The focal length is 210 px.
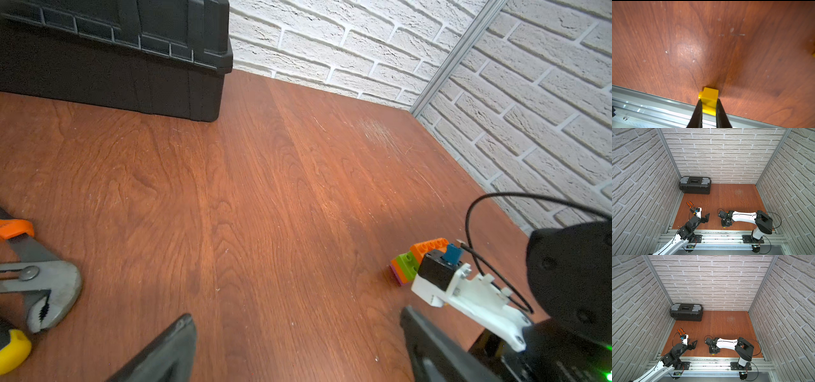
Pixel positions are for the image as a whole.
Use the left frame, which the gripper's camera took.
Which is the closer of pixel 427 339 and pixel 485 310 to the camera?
pixel 427 339

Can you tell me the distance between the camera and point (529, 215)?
1.886ft

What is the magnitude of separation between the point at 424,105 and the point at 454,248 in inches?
29.63

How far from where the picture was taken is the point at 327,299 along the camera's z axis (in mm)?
262

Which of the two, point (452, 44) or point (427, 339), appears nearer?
point (427, 339)

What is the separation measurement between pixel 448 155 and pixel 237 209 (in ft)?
2.303

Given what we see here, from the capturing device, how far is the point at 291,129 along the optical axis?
454 millimetres

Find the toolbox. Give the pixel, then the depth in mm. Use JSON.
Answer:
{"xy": [115, 55], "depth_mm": 274}

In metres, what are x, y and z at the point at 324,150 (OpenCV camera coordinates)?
(0.047, -0.091, 0.450)

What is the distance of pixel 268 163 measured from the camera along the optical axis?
0.370 metres

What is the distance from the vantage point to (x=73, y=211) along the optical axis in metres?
0.222

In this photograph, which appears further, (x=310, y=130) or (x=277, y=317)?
(x=310, y=130)

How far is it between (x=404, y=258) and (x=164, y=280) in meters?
0.292

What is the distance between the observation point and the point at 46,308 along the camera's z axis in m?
0.168

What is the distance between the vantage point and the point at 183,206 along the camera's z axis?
10.67 inches

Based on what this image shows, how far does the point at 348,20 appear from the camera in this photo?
561 mm

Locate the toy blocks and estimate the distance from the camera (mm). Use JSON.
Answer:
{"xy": [408, 263], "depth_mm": 294}

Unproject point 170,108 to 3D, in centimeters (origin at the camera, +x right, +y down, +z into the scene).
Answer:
(-21.0, -13.4, 34.5)

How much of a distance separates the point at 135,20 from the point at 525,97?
875 mm
